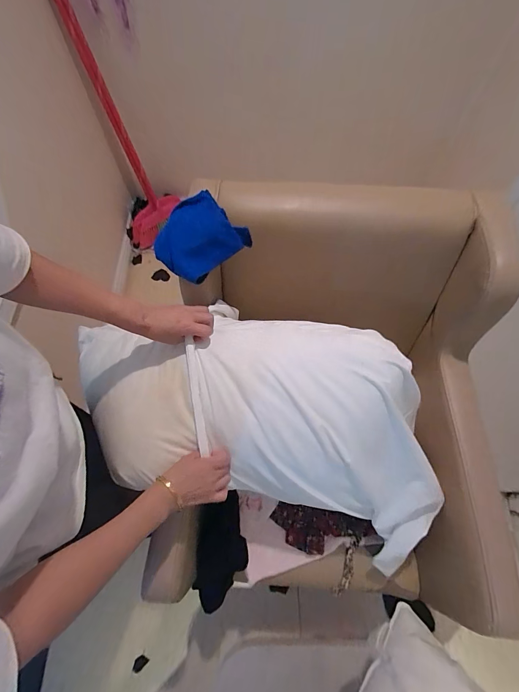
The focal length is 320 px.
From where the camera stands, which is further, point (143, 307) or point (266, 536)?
point (266, 536)

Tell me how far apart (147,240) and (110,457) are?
1.32 meters

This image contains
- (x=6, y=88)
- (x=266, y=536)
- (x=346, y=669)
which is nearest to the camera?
(x=266, y=536)

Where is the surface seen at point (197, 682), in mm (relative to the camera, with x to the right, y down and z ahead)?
(-192, 1028, 939)

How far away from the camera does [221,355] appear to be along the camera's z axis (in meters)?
0.51

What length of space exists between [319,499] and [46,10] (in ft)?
5.30

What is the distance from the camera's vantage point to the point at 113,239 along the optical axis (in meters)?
1.52

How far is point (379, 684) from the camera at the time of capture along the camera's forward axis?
50.7 centimetres

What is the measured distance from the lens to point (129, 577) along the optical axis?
1121 millimetres

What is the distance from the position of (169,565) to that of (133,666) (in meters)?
0.78

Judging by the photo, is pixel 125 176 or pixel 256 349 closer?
pixel 256 349

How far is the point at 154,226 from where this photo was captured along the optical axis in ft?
5.07

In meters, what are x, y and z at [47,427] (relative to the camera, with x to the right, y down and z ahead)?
(-0.208, 0.081, 0.305)

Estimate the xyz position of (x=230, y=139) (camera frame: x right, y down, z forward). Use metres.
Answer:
(-0.127, -0.876, 1.375)

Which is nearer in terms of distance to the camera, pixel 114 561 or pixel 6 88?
pixel 114 561

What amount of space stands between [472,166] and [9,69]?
1.65m

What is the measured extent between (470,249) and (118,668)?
1462 millimetres

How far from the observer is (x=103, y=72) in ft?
3.86

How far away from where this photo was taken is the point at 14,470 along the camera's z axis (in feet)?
0.83

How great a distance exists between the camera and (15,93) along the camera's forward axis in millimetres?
1118

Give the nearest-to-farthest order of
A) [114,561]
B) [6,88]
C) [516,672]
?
[114,561], [516,672], [6,88]

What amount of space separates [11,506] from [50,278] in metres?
0.28

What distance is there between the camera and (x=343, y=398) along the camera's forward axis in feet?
1.66
